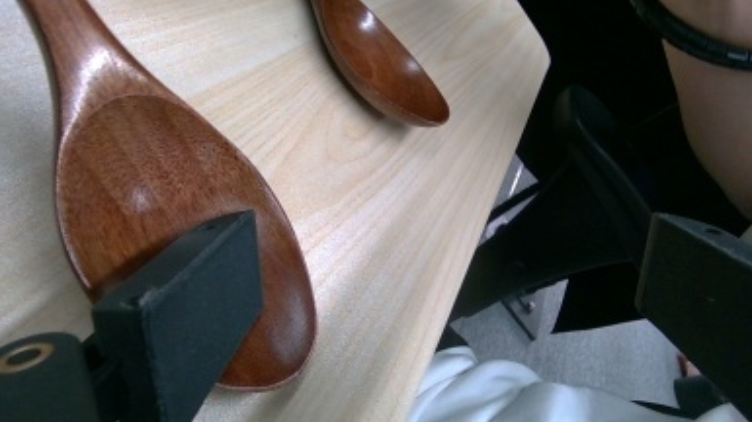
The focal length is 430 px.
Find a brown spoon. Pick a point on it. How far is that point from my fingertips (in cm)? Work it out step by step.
Where the fingertips would meet: at (448, 229), depth ≈ 11.4 cm
Brown spoon: at (155, 176), depth ≈ 7.2 cm
Forward = object depth - fingertip depth = 7.2 - 11.4 = -4.2 cm
Right of the fingertips ≈ -5.3 cm
Down from the fingertips ≈ -1.2 cm
Straight-line distance = √(forward² + right² + down²) = √((-4.2)² + (-5.3)² + (-1.2)²) = 6.9 cm
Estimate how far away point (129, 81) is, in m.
0.069
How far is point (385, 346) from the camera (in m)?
0.126
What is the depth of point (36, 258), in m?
0.077
